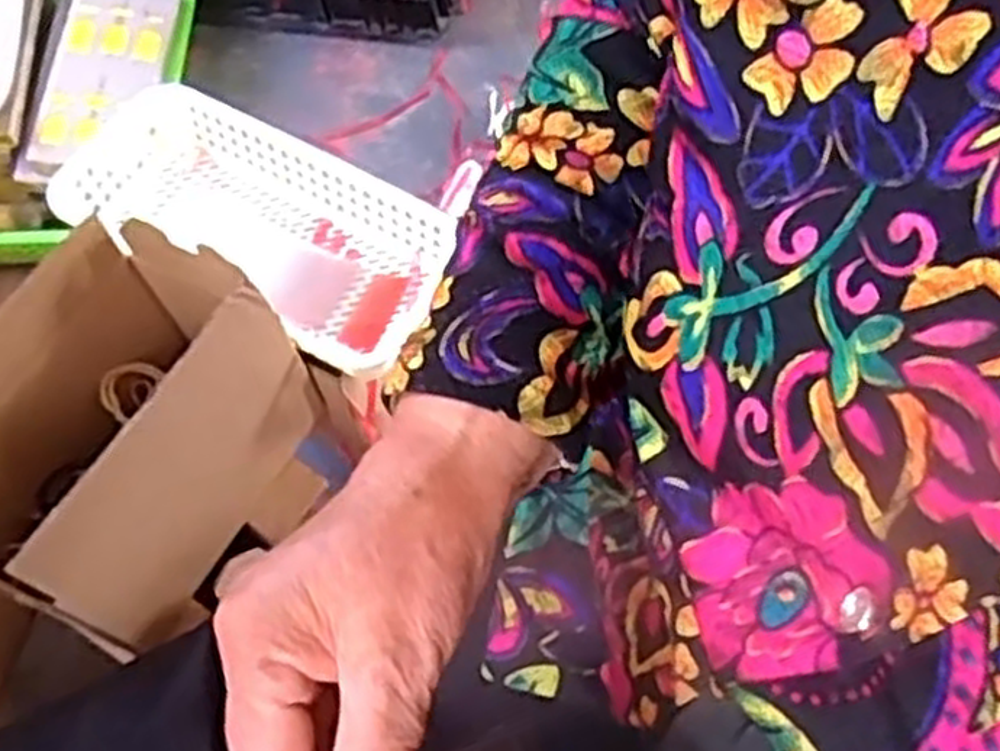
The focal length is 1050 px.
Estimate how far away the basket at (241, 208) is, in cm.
73.1
